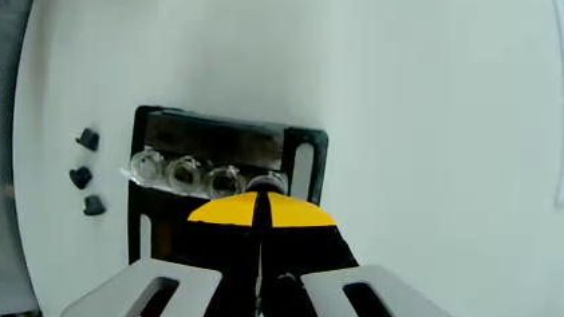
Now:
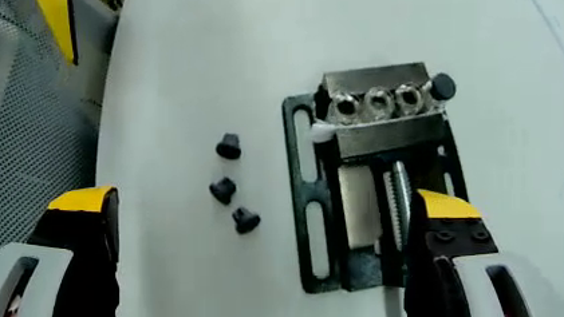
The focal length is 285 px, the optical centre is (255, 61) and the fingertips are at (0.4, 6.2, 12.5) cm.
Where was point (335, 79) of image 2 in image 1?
[159, 126]
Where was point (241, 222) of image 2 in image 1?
[89, 209]
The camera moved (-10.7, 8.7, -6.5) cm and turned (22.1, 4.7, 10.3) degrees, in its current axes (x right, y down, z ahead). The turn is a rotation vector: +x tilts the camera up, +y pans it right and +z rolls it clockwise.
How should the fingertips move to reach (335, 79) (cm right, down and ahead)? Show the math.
In image 1: (159, 126)
Lens distortion: small
With the camera's turn undone = (159, 126) rotated by (-22.1, -4.7, -10.3) degrees = (137, 289)
Disparity in y = 289 - 79 = 210 px
Pixels from centre = 289 - 61 = 228 px
Depth = (focal length * move down - pixels from centre * move ahead) / disparity = (285 * 8.7 - 228 * (-6.5)) / 210 = (2479.5 - (-1482)) / 210 = 3961.5 / 210 = 18.9 cm
Right of the camera ≈ 5.5 cm
Down from the camera ≈ 1.2 cm
Offset = (right, down, depth) - fingertips = (5.5, 1.2, 18.9) - (0.4, 6.2, 12.5) = (5.1, -5.0, 6.4) cm
Between the fingers? no
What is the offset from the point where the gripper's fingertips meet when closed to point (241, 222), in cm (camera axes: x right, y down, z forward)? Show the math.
In image 1: (89, 209)
Lens distortion: too large to triangulate
Estimated depth ≈ 16.8 cm
Right of the camera ≈ -0.9 cm
Down from the camera ≈ 10.7 cm
Offset = (right, down, depth) - fingertips = (-0.9, 10.7, 16.8) - (0.4, 6.2, 12.5) = (-1.3, 4.5, 4.3) cm
Between the fingers? no
